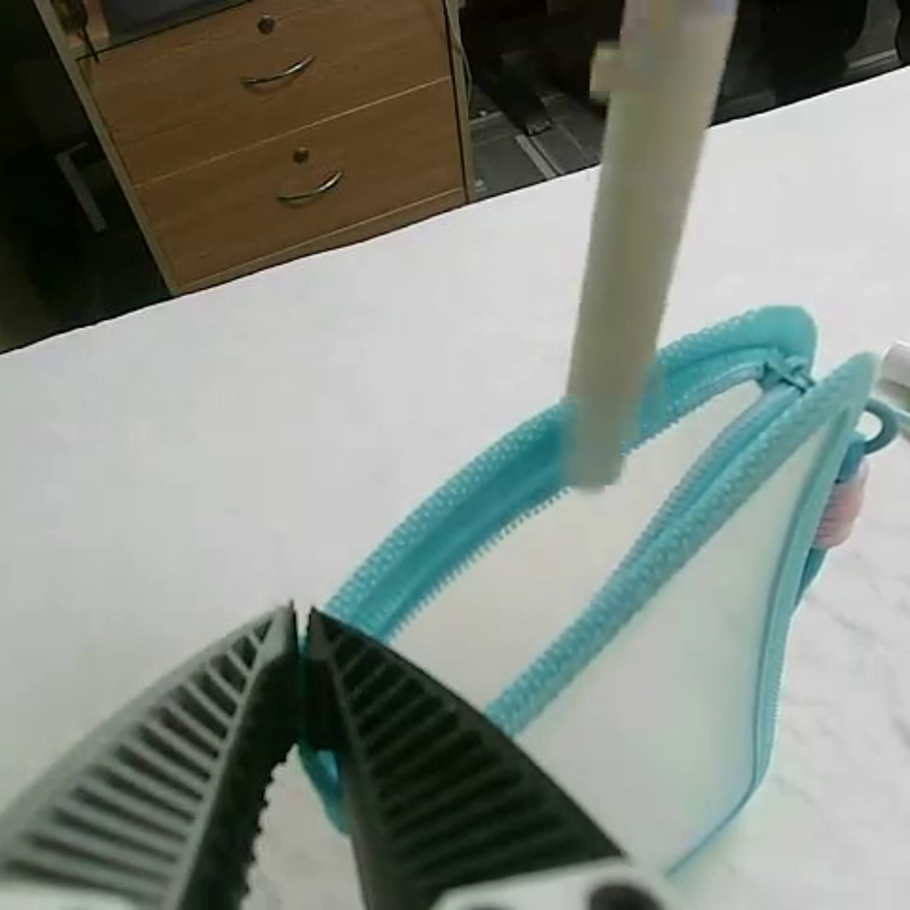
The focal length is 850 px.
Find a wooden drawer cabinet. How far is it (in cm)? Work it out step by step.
Pixel: (283, 145)
Opposite edges: (109, 147), (452, 43)
Size in the image = √((452 - 109)² + (147 - 43)²) = 358 px
Physical size ≈ 63.8 cm
Distance from the camera = focal length · physical size / size in the image = 850 · 63.8 / 358 = 151.5 cm
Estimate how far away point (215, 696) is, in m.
0.111
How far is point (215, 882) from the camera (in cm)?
9.0
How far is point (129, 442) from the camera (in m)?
0.565
